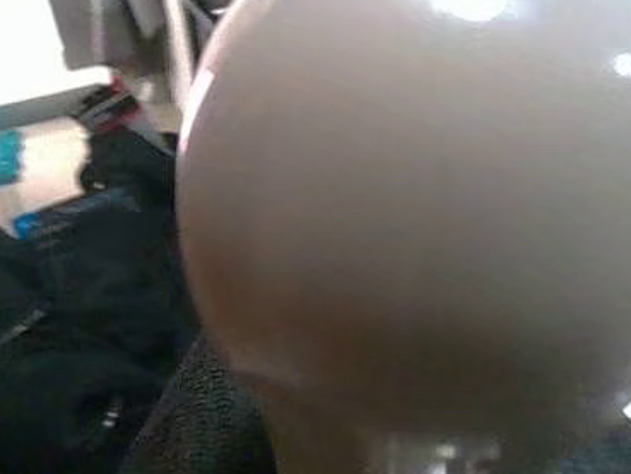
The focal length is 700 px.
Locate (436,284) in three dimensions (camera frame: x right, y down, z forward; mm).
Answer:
(9, 4, 53)

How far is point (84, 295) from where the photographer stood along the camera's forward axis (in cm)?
87.1

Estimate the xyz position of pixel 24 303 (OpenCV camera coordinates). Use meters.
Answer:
(-0.342, 0.079, 0.815)

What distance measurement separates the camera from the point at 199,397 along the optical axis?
0.06m

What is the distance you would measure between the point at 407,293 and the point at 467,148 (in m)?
0.01

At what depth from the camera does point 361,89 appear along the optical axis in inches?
1.99

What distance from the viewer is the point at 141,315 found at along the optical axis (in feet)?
2.84

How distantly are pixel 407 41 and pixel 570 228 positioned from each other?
0.02 meters

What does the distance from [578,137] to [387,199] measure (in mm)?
14

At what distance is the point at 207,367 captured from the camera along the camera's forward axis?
0.07 metres

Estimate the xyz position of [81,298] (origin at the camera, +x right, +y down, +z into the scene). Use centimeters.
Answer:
(-28.9, 7.6, 85.9)

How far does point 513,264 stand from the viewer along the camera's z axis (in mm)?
52

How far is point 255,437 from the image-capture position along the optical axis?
0.197ft

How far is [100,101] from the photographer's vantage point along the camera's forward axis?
120.6cm

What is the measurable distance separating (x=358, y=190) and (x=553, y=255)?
0.050 ft

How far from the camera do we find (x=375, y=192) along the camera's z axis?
51 mm
